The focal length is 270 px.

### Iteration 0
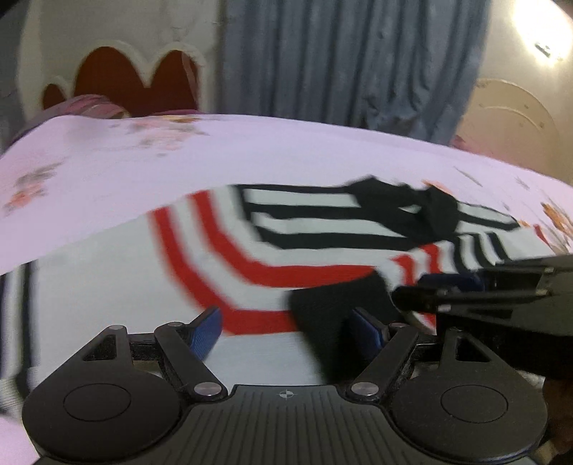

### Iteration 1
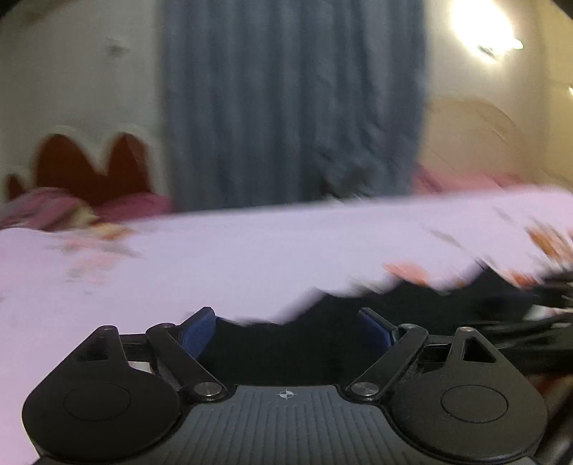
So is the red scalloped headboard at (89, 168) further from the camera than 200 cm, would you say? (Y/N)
N
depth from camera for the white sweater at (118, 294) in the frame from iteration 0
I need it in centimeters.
15.9 cm
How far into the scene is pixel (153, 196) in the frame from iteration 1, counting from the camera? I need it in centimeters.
139.0 cm
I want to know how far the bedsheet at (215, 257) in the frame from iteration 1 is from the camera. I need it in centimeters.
31.1 cm
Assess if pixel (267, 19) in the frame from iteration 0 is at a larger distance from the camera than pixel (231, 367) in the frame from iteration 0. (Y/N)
Y
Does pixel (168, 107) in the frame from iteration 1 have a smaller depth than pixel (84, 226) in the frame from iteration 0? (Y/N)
N
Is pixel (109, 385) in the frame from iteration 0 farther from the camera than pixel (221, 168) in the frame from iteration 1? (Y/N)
N
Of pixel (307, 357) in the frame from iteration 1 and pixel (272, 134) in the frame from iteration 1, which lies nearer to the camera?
pixel (307, 357) in the frame from iteration 1
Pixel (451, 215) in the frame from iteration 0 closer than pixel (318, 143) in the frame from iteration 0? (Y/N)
Y
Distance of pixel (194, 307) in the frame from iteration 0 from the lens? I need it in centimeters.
16.2 cm
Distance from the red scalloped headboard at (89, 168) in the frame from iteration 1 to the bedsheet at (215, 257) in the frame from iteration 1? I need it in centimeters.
152.4 cm
